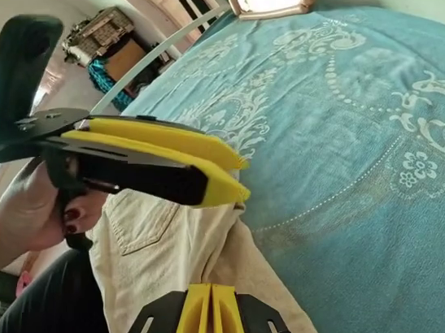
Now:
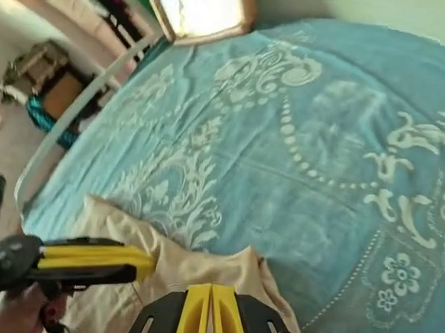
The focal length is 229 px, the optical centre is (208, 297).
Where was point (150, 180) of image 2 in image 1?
[209, 110]
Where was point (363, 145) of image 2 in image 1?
[391, 87]
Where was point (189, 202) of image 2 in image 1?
[243, 121]
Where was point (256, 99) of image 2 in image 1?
[307, 57]
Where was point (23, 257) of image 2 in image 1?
moved
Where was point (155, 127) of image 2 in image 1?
[218, 76]
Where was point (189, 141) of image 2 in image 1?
[247, 83]
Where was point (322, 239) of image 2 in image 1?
[352, 139]
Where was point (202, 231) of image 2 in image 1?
[251, 138]
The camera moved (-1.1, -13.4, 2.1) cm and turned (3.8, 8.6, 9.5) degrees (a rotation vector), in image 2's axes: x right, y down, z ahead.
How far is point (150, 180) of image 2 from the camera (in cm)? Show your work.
Same point in image 1: (209, 110)
Lens distortion: too large to triangulate
Estimated depth ≈ 36.6 cm
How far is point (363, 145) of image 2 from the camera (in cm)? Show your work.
Same point in image 1: (391, 87)
Lens distortion: too large to triangulate
Estimated depth ≈ 20.3 cm
